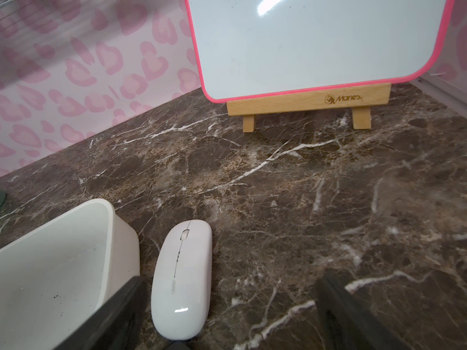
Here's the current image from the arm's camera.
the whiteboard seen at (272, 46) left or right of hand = right
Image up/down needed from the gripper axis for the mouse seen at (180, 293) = down
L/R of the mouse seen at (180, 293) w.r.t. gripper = left
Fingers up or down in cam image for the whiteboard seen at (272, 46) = up
